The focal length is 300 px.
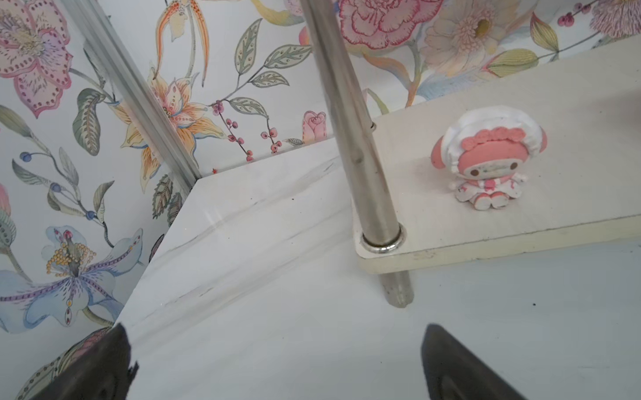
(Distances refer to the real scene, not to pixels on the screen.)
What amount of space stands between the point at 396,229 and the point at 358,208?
2.9cm

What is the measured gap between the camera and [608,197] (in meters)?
0.195

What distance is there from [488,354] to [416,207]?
96mm

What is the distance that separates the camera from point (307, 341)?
25.6 centimetres

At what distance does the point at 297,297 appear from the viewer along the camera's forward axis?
0.290 m

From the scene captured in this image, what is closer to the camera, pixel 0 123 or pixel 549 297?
pixel 549 297

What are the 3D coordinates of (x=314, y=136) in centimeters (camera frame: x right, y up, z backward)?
(-1.5, 11.4, -55.5)

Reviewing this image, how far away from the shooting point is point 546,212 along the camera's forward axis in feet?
0.656

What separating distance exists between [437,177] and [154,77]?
19.53 inches

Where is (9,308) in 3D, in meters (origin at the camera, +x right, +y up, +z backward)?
(-0.336, -0.111, -0.284)

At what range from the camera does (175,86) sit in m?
0.499

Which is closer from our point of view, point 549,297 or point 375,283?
point 549,297

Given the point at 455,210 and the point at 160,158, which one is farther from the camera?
the point at 160,158

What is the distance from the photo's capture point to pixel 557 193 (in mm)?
208

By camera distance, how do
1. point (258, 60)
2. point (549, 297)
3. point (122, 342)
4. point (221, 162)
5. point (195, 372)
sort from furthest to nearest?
point (221, 162), point (258, 60), point (195, 372), point (549, 297), point (122, 342)

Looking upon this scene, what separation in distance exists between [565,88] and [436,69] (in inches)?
9.04

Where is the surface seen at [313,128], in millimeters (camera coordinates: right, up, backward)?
(-16, 126, -547)

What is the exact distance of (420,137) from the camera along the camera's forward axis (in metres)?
0.301

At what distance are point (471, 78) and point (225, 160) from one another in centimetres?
45.3

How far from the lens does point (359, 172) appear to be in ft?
0.597

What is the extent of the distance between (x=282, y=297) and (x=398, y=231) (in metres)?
0.139

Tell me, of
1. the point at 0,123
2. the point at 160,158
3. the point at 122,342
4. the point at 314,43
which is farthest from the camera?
the point at 160,158

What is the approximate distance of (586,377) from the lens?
19.6 centimetres
